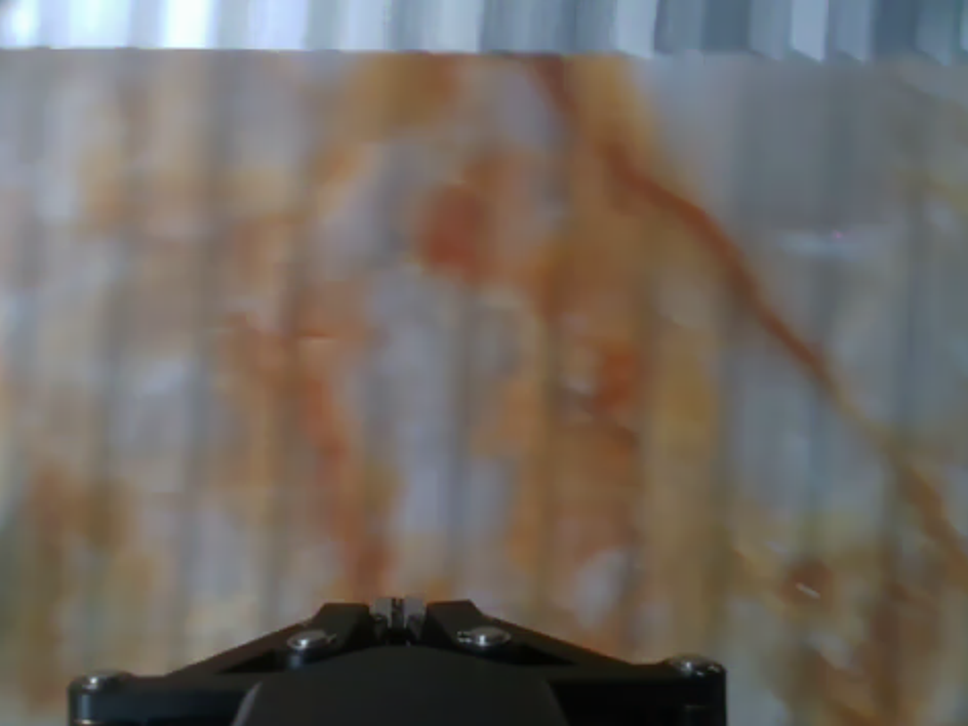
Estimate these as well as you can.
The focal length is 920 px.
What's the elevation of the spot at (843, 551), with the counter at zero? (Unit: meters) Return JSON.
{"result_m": 0.00}
